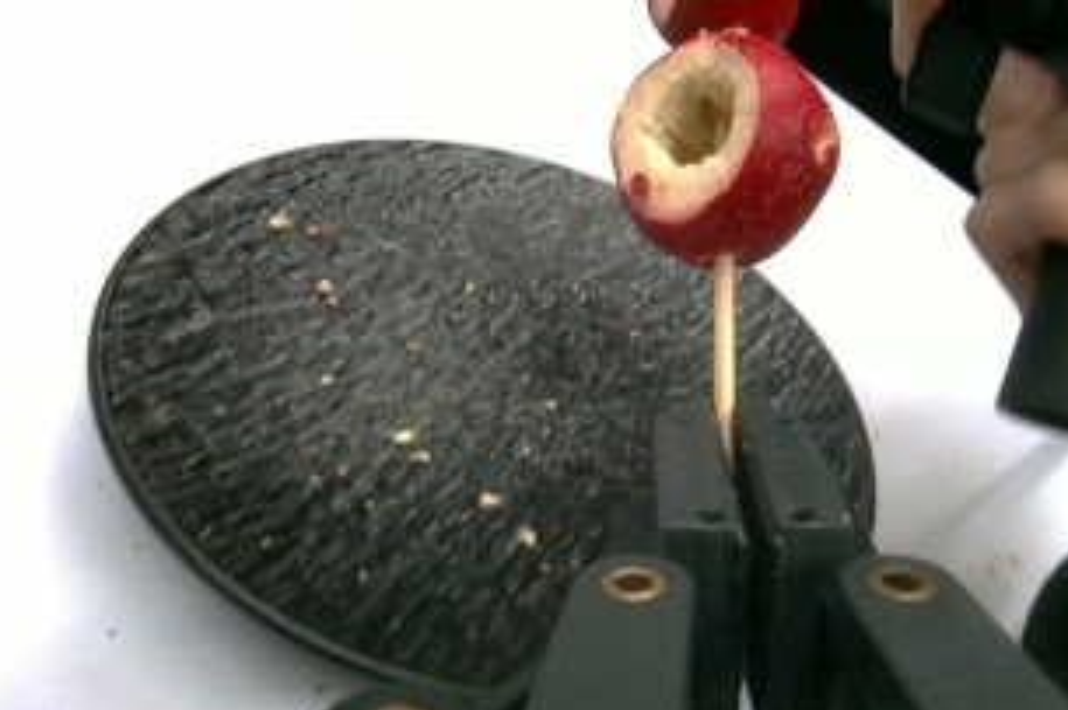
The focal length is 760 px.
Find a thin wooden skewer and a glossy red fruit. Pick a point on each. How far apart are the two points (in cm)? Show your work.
Thin wooden skewer: at (730, 410), depth ≈ 10.6 cm
Glossy red fruit: at (723, 127), depth ≈ 9.3 cm
Gap across the image ≈ 3.5 cm
Depth gap = 10.6 - 9.3 = 1.3 cm
Total distance = √(gap across the image² + depth gap²) = √(3.5² + 1.3²) = 3.7 cm
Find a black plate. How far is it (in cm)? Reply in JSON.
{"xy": [512, 341], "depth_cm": 23.0}
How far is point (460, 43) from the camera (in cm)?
38.4
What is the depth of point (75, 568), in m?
0.15
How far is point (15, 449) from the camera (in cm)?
16.3
